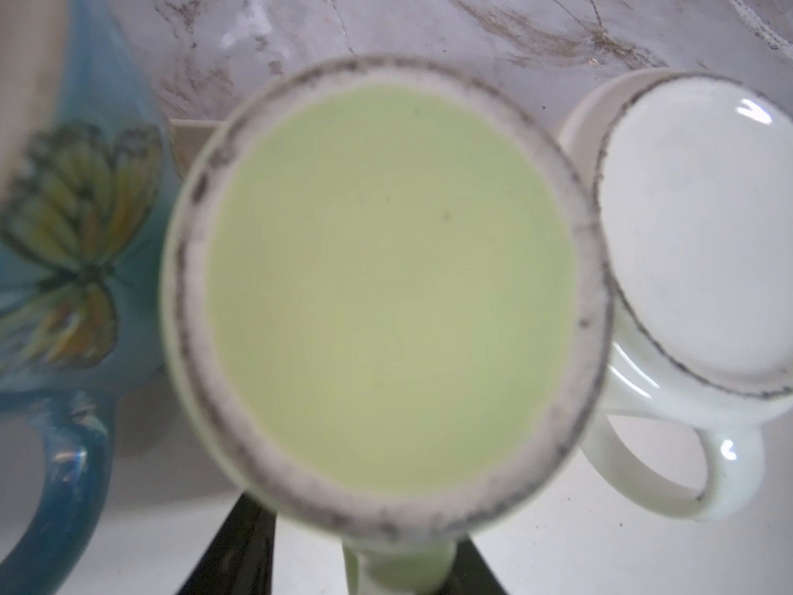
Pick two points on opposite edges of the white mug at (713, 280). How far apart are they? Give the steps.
Actual size ≈ 10.0 cm
Endpoints: (699, 75), (730, 514)
Size in the image = √((730 − 699)² + (514 − 75)²) = 440 px
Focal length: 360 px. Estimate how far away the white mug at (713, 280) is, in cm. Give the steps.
Distance = focal length × actual size ÷ size in the image = 360 × 10.0 ÷ 440 = 8.2 cm
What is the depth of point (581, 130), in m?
0.08
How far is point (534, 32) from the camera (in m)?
0.19
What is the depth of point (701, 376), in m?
0.07
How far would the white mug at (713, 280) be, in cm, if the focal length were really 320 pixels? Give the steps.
Distance = focal length × actual size ÷ size in the image = 320 × 10.0 ÷ 440 = 7.3 cm
